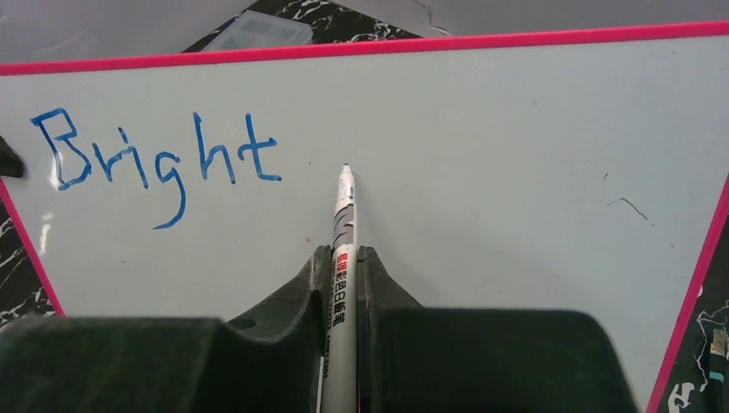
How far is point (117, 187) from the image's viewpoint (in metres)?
0.224

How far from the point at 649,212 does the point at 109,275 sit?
12.96 inches

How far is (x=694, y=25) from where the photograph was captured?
6.35 inches

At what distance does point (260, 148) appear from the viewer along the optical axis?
0.673 ft

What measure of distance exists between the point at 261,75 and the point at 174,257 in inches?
5.20

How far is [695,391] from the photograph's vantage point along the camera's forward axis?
0.312m

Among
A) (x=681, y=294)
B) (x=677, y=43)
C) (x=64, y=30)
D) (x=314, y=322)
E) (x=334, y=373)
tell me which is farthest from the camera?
(x=64, y=30)

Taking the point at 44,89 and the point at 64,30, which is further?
the point at 64,30

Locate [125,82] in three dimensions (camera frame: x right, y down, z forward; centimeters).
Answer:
(-12.9, -6.9, 19.9)

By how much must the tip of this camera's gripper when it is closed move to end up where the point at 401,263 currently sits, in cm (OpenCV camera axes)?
(2.9, 1.4, 7.1)

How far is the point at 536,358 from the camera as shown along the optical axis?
0.031 metres

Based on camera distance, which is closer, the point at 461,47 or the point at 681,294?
the point at 461,47

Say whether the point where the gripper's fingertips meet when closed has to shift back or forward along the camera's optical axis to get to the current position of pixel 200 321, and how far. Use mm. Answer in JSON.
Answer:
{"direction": "back", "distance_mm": 116}

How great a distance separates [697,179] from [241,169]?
23.6cm

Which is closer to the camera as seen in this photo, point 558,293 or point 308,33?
point 558,293

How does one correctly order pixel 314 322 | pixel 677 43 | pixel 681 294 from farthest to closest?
1. pixel 681 294
2. pixel 677 43
3. pixel 314 322

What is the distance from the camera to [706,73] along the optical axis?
0.546 ft

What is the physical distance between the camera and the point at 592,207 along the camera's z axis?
192 mm

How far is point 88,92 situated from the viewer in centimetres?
20.4

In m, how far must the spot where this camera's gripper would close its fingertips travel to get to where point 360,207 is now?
0.064

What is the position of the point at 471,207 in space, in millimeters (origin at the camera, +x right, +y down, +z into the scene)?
(57, -1, 201)

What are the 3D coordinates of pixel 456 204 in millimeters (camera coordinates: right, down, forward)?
(49, -3, 202)

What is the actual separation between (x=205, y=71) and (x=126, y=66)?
0.044 m

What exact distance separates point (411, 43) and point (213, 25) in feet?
2.247

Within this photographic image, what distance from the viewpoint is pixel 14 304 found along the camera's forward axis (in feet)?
1.393

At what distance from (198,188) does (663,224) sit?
0.835ft

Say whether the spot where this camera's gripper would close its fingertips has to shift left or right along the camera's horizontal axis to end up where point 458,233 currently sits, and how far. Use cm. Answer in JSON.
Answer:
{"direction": "right", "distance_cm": 6.0}
